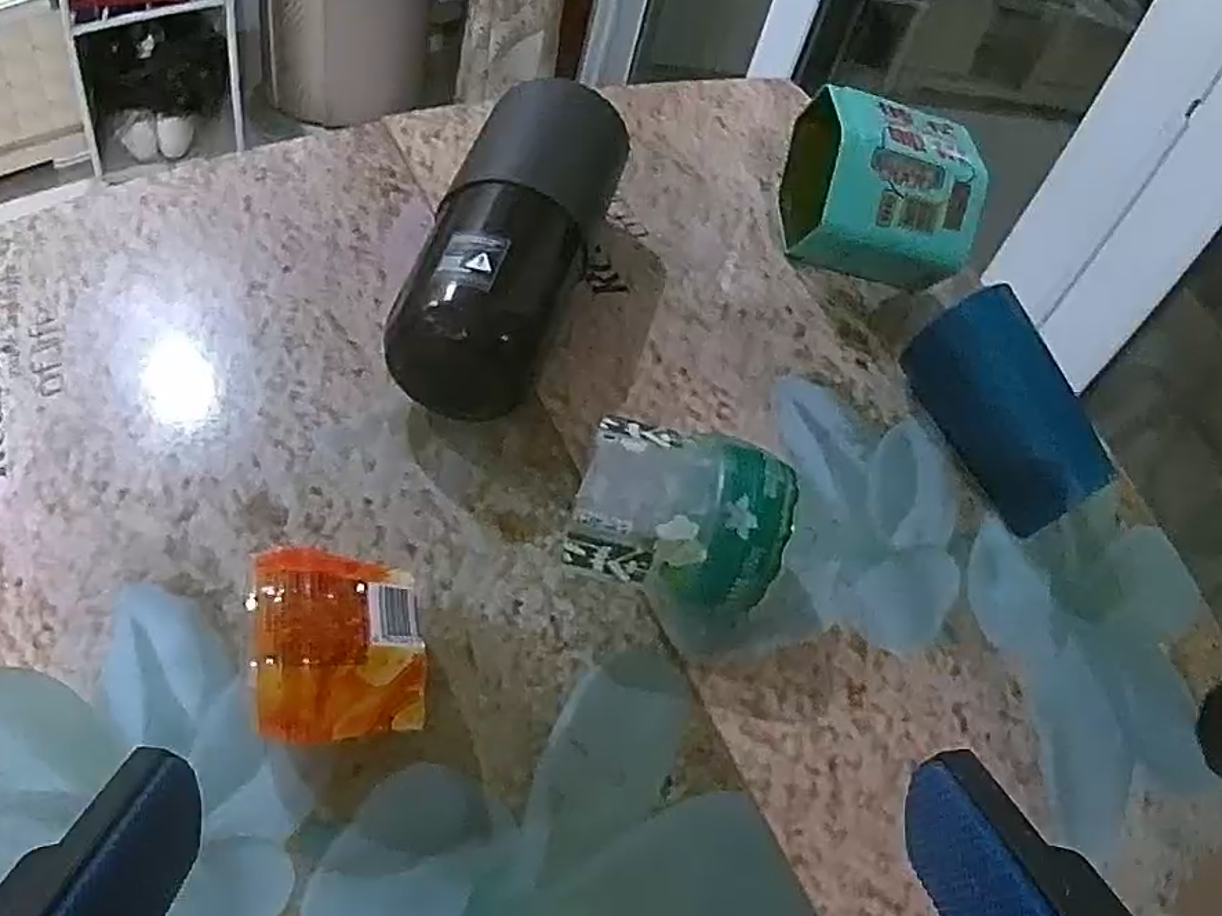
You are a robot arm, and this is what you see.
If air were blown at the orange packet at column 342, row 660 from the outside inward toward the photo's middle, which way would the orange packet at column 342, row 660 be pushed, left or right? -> right
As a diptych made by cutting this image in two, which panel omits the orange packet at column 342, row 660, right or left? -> right
